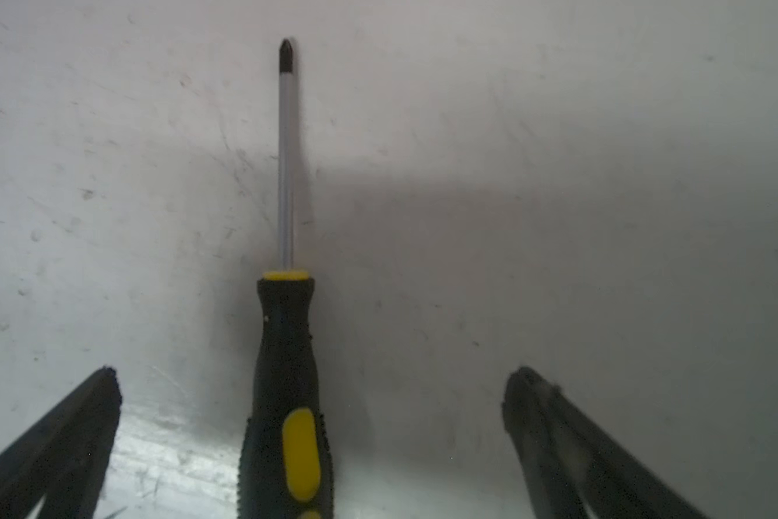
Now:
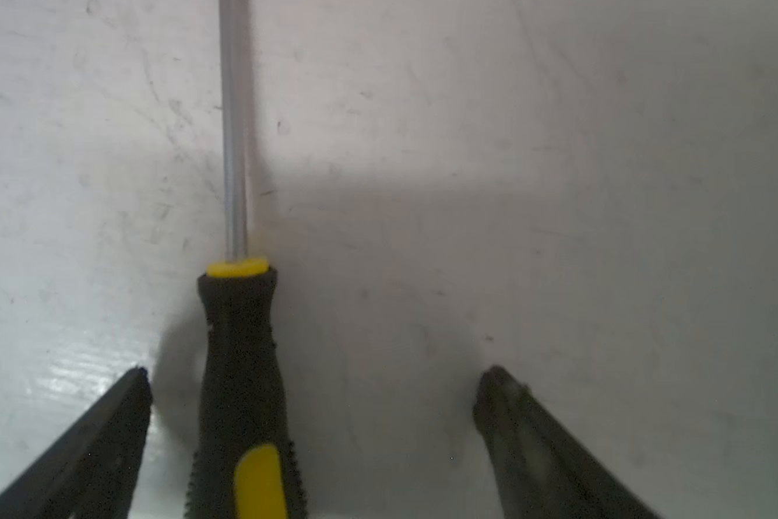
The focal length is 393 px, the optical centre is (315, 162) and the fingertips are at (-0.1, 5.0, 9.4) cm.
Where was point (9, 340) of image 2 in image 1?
[102, 329]
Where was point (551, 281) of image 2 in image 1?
[523, 300]
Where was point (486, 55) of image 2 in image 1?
[472, 128]
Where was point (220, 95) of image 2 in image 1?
[277, 148]
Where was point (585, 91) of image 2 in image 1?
[545, 157]
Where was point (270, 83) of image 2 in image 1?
[312, 140]
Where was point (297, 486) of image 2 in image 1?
[326, 450]
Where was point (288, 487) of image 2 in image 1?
[321, 449]
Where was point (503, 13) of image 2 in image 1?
[484, 98]
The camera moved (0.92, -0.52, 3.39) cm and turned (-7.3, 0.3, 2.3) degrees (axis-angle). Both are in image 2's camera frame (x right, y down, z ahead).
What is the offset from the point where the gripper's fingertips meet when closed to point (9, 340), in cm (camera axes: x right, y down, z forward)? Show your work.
Same point in image 1: (102, 329)
Lens distortion: small
With the camera's turn undone = (102, 329) rotated by (7.3, -0.3, -2.3) degrees = (115, 281)
Shift in x = 115 − 9 = 106 px
Pixels from centre = 115 − 315 = -200 px
Depth = (focal length × move right − pixels from centre × move ahead) ÷ shift = (393 × 0.92 − (-200) × 3.39) ÷ 106 = (361.56 − (-678)) ÷ 106 = 1039.56 ÷ 106 = 9.8 cm
Right of the camera ≈ -7.7 cm
Down from the camera ≈ 4.2 cm
Offset = (right, down, depth) − fingertips = (-7.7, 4.2, 9.8) − (-0.1, 5.0, 9.4) = (-7.6, -0.8, 0.4) cm
Would the fingertips close on that exact spot? no
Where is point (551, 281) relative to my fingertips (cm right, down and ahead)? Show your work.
Same point in image 1: (523, 300)
Lens distortion: small, but non-square pixels can throw off triangulation
Depth by eye ≈ 9.7 cm
Right of the camera ≈ 5.8 cm
Down from the camera ≈ 2.7 cm
Offset = (right, down, depth) − fingertips = (5.8, 2.7, 9.7) − (-0.1, 5.0, 9.4) = (5.9, -2.3, 0.3) cm
Would the fingertips close on that exact spot? no
